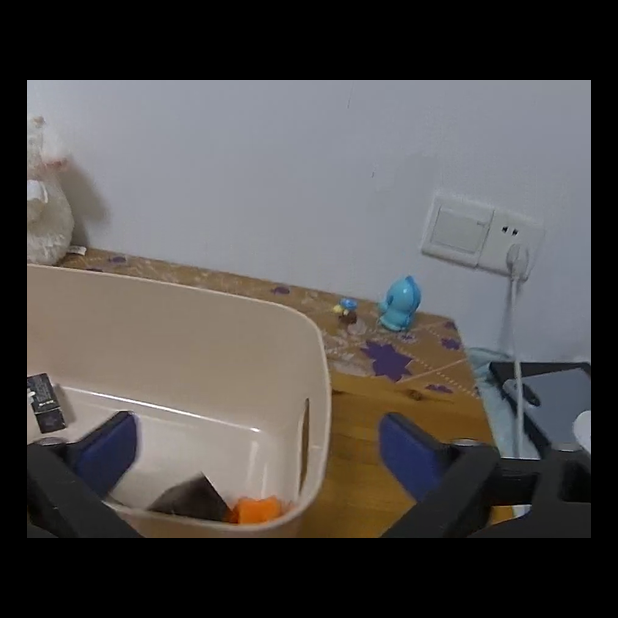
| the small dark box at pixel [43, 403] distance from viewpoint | 31.8 centimetres |
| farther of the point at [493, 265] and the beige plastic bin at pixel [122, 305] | the point at [493, 265] |
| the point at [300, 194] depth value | 60.8 centimetres |
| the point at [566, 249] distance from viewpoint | 60.5 centimetres |
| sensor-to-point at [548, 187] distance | 56.9 centimetres |
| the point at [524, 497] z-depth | 8.4 centimetres |
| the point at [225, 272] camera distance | 66.9 centimetres |
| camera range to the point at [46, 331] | 35.0 centimetres |
